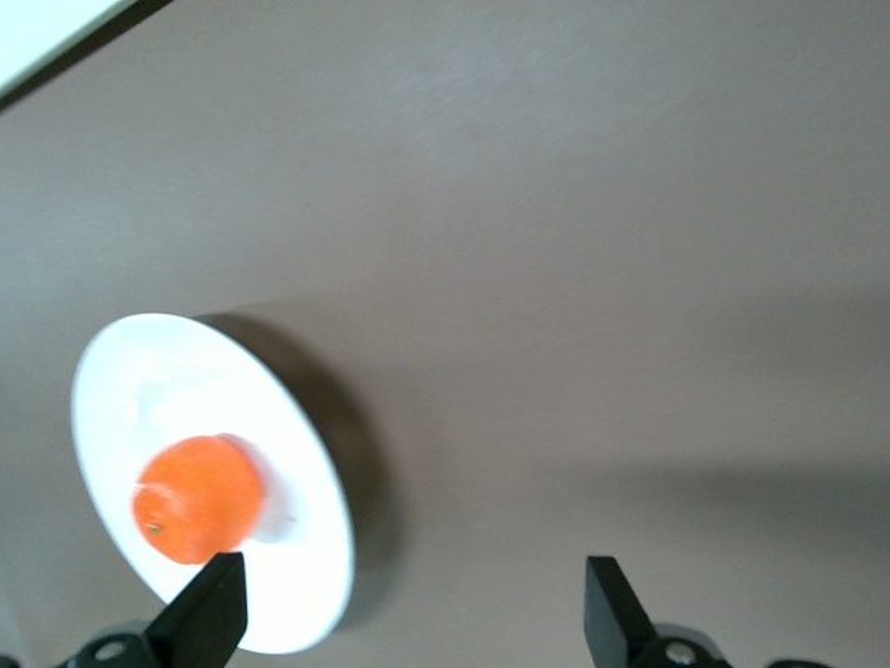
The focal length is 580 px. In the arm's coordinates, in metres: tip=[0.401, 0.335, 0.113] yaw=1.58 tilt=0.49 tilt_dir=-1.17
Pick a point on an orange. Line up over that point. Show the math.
Orange: at (198, 494)
Spot straight below the gripper: (546, 421)
Offset right in the picture ≈ -0.179 m
Offset up in the picture ≈ -0.056 m
Picture right, in the arm's axes = (cos(yaw), sin(yaw)) = (cos(1.58), sin(1.58)) = (-0.009, 1.000)
Picture up, in the arm's axes = (-sin(yaw), cos(yaw)) = (-1.000, -0.009)
Move = offset right · picture right + offset up · picture up = -0.179 · (-0.009, 1.000) + (-0.056) · (-1.000, -0.009) = (0.058, -0.178) m
New position = tip + move = (0.401, 0.335) + (0.058, -0.178) = (0.459, 0.157) m
Distance to move = √(0.058² + (-0.178)²) = 0.187 m
Lined up before moving (within 0.02 m)? 0.187 ≥ 0.02, so no
